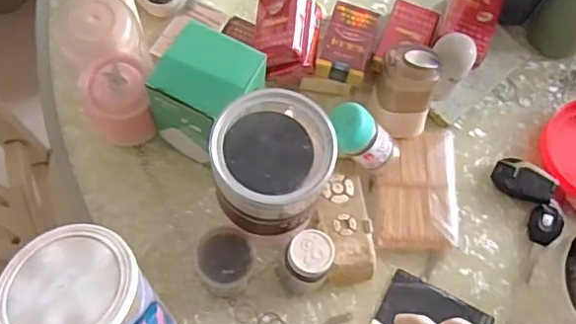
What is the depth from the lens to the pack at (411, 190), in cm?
59.6
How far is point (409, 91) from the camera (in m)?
0.544
